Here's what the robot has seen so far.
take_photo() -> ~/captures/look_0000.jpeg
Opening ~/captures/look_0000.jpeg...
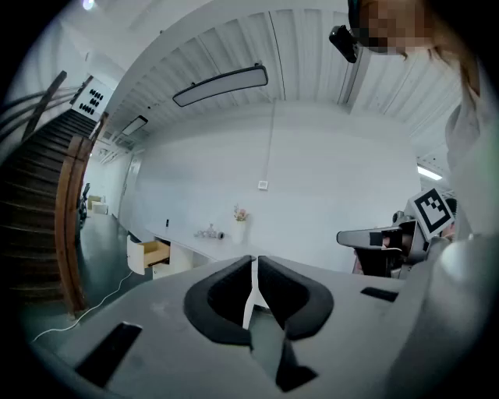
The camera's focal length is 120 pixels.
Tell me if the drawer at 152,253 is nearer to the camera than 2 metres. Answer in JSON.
{"value": true}
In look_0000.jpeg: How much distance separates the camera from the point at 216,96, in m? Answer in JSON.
{"value_m": 1.379}
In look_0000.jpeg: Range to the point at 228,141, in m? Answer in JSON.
{"value_m": 1.431}
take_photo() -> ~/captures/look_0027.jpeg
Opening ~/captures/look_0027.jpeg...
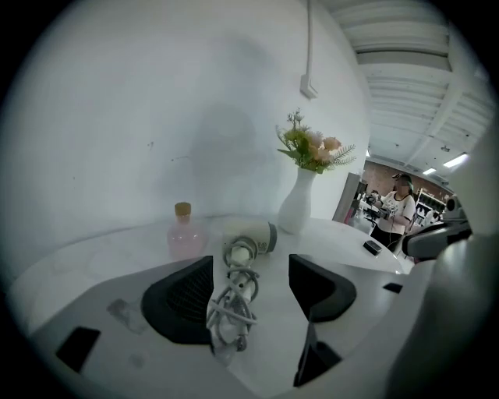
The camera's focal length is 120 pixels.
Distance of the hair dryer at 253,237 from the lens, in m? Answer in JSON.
{"value_m": 0.231}
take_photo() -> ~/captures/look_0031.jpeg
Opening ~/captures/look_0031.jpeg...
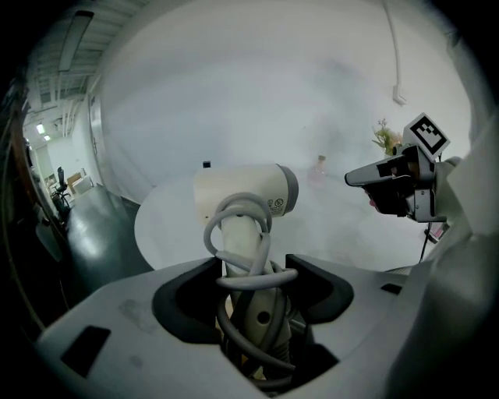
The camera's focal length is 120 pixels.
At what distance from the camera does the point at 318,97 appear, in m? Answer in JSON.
{"value_m": 0.407}
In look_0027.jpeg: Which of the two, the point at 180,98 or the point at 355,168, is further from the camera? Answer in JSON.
{"value": "point at 355,168"}
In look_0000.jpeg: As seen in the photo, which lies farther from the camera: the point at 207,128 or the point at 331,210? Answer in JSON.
{"value": "point at 207,128"}
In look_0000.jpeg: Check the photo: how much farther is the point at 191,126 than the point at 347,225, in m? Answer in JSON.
{"value_m": 0.857}
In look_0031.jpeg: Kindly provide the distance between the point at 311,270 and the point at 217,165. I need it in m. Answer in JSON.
{"value_m": 0.728}
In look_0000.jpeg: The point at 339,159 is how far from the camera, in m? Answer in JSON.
{"value_m": 1.011}
